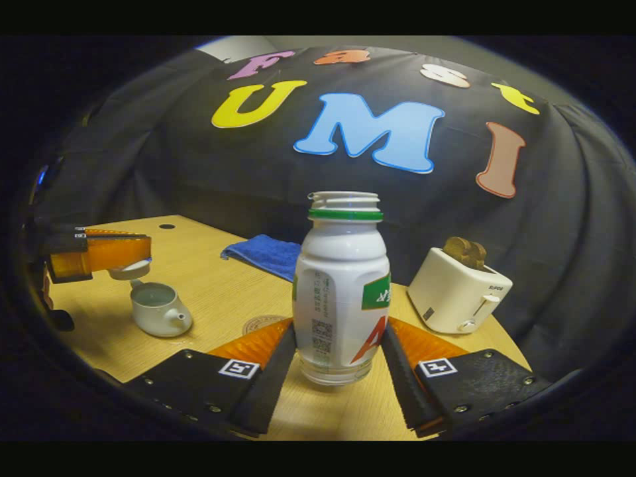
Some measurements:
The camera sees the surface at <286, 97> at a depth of 0.518 metres.
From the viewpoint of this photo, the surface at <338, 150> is 0.520 metres away.
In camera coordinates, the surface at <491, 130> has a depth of 0.382 metres.
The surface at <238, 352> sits 0.090 metres from the camera.
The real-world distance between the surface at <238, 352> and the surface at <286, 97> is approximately 0.696 metres.
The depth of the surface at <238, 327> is 0.239 metres.
